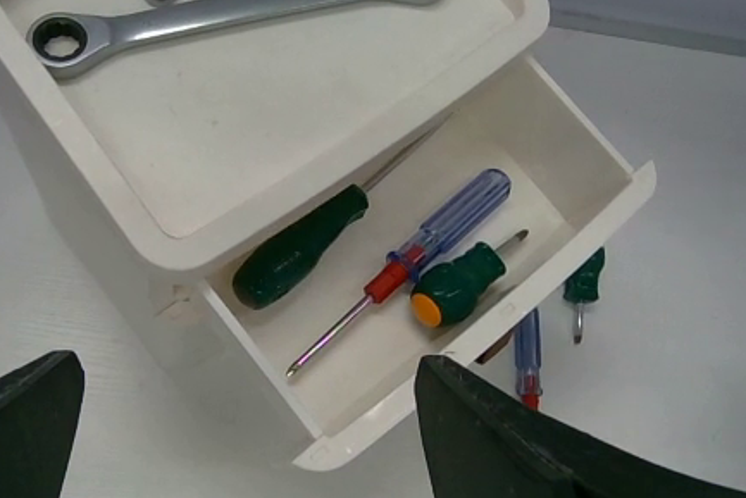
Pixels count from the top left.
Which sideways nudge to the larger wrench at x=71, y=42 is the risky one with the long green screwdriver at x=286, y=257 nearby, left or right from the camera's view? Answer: right
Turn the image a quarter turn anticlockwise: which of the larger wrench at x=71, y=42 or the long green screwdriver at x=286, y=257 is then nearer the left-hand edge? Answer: the larger wrench
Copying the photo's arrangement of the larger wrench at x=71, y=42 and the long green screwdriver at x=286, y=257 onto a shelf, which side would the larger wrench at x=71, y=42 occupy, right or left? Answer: left
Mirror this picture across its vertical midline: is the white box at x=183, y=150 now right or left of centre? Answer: right
